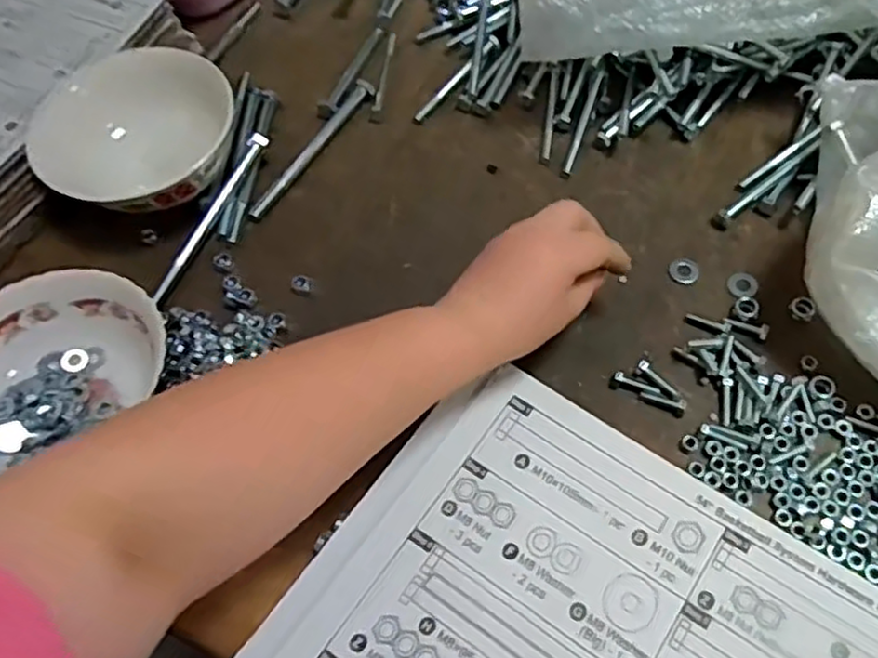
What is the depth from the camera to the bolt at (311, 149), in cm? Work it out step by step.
Opposite edges: (369, 83), (249, 218)
True size across the line of sight ≈ 14.4 cm
Size in pixels = √((369 − 249)² + (218 − 83)²) = 181 px
Focal length ≈ 680 px
Depth = focal length × true size / size in pixels = 680 × 14.4 / 181 = 54.1 cm
